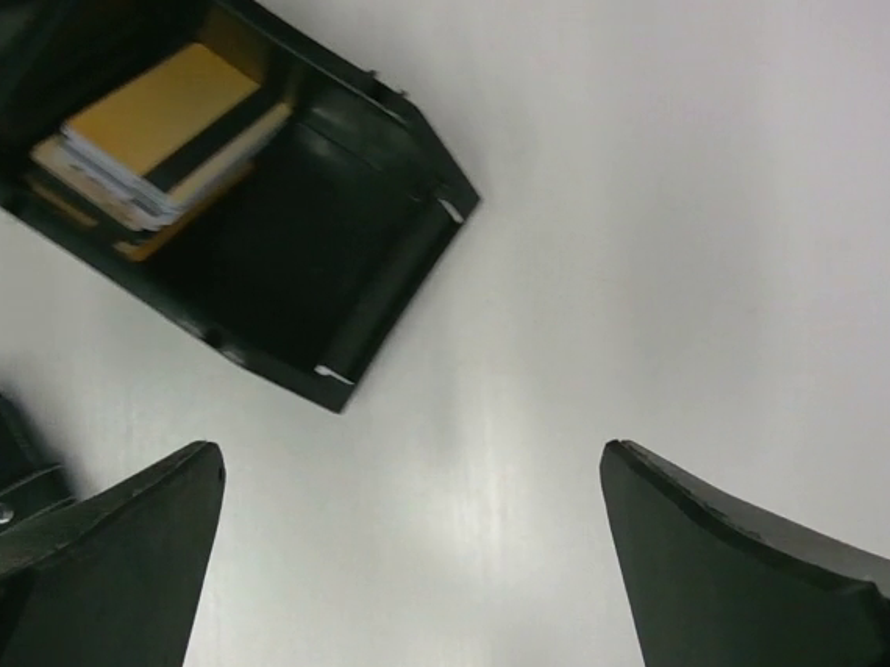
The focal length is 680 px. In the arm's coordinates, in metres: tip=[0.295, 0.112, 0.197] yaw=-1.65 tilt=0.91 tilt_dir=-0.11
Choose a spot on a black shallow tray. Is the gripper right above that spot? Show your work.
Black shallow tray: pixel (289, 277)
Spot straight below the gripper: (395, 420)
Error right in the picture ≈ -0.052 m
Error up in the picture ≈ 0.071 m
Picture right, in the arm's axes = (cos(yaw), sin(yaw)) = (cos(-1.65), sin(-1.65)) = (-0.079, -0.997)
Picture up, in the arm's axes = (-sin(yaw), cos(yaw)) = (0.997, -0.079)
Move = error right × picture right + error up × picture up = -0.052 × (-0.079, -0.997) + 0.071 × (0.997, -0.079) = (0.075, 0.046) m
Goal = tip + move = (0.295, 0.112) + (0.075, 0.046) = (0.370, 0.158) m
Length of the move = √(0.075² + 0.046²) = 0.088 m
Lined up (within 0.02 m)? 0.088 ≥ 0.02, so no
